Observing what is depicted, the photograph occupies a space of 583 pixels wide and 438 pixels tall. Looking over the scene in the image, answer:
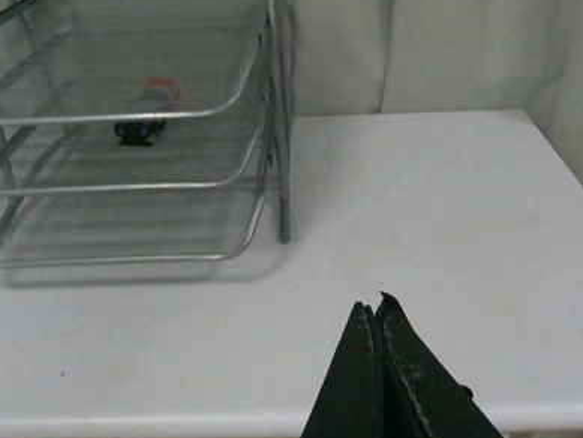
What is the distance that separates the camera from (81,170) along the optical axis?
0.628 m

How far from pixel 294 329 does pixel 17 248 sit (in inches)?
10.21

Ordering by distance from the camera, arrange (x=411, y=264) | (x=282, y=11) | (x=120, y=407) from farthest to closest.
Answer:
(x=282, y=11) → (x=411, y=264) → (x=120, y=407)

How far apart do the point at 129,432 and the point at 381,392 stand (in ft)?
1.204

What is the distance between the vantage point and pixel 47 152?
25.47 inches

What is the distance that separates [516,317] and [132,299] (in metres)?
0.308

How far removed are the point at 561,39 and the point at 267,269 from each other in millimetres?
454

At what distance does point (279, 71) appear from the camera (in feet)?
1.694

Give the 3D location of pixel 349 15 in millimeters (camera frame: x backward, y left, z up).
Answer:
(-675, -68, 235)

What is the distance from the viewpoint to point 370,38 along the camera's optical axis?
2.272 ft

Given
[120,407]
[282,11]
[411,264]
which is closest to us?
[120,407]

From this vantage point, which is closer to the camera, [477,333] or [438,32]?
[477,333]

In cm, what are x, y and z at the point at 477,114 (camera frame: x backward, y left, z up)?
(-75.3, -23.8, 13.4)

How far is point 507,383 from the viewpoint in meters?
0.416

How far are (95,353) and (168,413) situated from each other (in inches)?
3.34

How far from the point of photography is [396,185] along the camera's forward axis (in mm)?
625

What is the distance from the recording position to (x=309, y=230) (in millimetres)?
566

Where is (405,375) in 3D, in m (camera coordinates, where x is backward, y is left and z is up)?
(-0.080, -0.015, -0.021)

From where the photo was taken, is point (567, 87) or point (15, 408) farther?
point (567, 87)

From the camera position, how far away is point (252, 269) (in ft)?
1.723

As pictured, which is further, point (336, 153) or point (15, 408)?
point (336, 153)

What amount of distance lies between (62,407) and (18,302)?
4.97 inches

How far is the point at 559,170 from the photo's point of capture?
2.140ft
